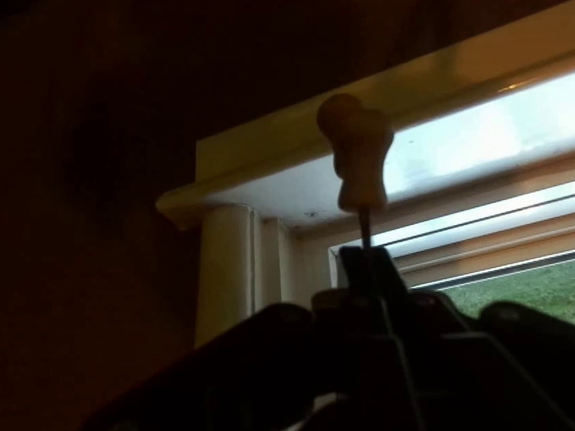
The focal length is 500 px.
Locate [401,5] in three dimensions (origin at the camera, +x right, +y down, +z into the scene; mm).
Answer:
(106, -196, 475)

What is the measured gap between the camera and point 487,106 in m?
0.347

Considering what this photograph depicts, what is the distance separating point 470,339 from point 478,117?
0.931 feet

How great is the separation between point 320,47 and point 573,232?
28.3 cm

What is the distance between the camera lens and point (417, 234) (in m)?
0.438

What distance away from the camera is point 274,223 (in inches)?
17.31

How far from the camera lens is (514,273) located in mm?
440

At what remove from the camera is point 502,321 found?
11.9 centimetres

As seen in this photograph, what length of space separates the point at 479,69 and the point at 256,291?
231 mm

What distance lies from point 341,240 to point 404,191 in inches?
2.73

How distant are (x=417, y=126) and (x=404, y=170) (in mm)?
49

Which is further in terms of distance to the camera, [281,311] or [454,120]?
[454,120]

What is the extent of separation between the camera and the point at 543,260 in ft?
1.421

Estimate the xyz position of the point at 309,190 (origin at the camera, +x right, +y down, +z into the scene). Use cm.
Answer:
(1.8, -2.0, 41.3)

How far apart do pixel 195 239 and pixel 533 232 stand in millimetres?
295

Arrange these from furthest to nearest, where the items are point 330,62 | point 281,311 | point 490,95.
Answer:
point 330,62, point 490,95, point 281,311

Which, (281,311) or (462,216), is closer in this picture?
(281,311)

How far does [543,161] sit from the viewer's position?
400 millimetres

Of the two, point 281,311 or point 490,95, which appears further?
point 490,95

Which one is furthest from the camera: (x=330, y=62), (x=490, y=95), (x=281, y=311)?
(x=330, y=62)

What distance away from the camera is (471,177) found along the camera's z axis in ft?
1.355

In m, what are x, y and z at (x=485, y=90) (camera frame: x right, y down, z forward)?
(0.132, -0.084, 0.342)

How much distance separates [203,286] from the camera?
391 mm
